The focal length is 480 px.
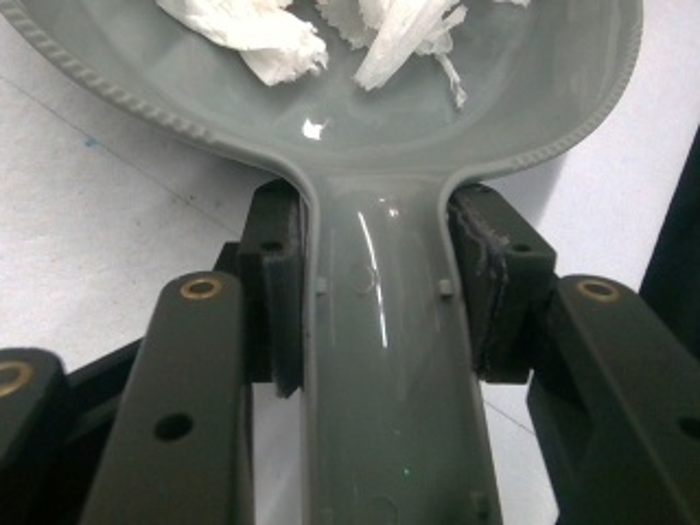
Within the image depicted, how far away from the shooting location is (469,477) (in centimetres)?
7.4

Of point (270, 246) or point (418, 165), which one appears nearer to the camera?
point (270, 246)

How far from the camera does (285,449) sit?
11.2 centimetres

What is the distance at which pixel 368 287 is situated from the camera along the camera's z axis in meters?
0.089

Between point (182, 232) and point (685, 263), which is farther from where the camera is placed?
point (685, 263)

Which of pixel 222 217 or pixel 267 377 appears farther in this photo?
pixel 222 217

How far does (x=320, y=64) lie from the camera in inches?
5.19

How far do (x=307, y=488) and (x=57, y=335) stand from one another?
7.1 cm

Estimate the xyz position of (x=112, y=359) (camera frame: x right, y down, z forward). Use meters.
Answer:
(-0.035, 0.014, 0.070)

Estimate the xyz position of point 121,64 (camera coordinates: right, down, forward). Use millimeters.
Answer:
(-50, -43, 102)

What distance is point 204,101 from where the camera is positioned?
0.118 m

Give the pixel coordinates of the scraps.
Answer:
(261, 33)

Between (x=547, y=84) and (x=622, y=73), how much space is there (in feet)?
0.067

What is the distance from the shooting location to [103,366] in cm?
6.8

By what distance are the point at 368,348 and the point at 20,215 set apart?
0.297 feet

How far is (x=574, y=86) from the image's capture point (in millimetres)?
128

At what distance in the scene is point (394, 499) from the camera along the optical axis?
7.3 cm

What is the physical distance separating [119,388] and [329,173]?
6.0 centimetres
